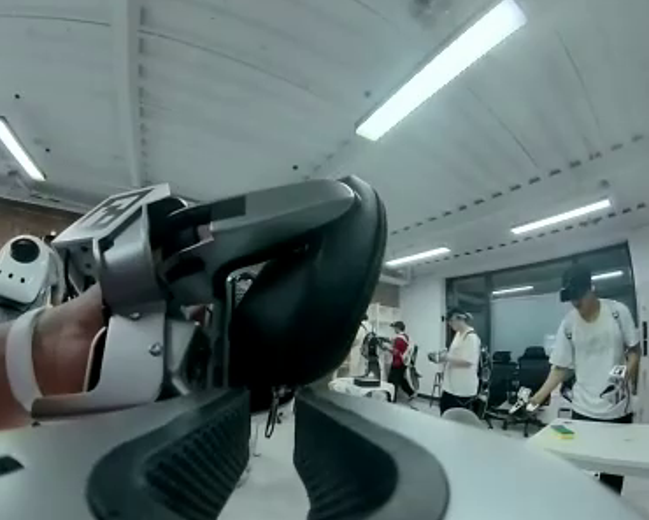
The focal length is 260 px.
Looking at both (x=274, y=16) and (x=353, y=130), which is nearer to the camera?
(x=274, y=16)

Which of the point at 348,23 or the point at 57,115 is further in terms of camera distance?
the point at 57,115

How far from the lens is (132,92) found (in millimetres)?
1666

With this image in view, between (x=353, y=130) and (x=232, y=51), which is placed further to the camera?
(x=353, y=130)

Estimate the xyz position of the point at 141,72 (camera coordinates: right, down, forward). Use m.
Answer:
(-1.382, -1.508, 1.507)

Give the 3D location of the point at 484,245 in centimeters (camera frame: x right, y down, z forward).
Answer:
(298.1, -27.1, 467.6)

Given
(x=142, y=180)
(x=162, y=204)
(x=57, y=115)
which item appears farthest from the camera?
(x=142, y=180)

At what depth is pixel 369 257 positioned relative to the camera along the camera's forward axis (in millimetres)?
135

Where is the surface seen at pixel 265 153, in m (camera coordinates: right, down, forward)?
(-0.612, -1.159, 2.696)

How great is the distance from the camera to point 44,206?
2677mm

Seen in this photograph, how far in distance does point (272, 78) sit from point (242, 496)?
9.598 ft

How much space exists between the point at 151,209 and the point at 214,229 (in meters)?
0.046

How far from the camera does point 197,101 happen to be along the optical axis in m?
1.897

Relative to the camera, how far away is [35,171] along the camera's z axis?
7.518 feet

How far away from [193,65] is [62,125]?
1.875 metres

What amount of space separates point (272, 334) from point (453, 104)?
2.428m

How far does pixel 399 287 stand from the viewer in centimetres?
531.4

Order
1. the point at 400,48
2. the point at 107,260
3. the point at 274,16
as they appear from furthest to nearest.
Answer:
the point at 400,48 > the point at 274,16 > the point at 107,260

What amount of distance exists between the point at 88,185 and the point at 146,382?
15.676 ft

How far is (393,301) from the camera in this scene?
508.1 cm

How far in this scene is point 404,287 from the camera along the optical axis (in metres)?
5.301

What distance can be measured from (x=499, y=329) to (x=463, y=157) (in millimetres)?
3244

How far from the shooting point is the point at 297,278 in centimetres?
13.0
